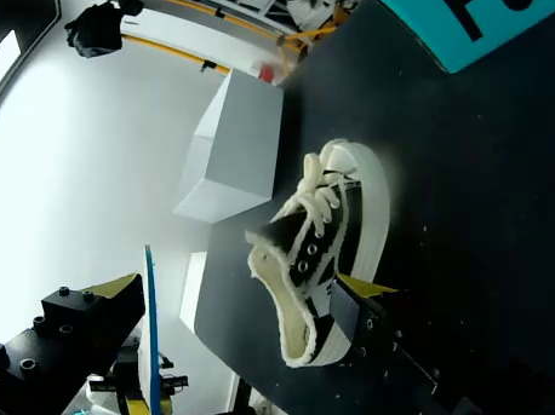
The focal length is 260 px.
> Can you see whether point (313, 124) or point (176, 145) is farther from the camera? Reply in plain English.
Point (176, 145) lies farther out.
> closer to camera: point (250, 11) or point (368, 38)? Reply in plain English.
Point (368, 38), by the look of it.
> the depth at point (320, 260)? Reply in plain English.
It's roughly 0.23 m from the lens.
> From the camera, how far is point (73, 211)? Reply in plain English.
1.21 m.
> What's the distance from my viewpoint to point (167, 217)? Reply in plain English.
1.52 m or so.
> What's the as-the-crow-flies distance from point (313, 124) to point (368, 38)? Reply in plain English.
It's about 0.19 m.
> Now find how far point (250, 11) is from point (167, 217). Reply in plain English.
1.89 m
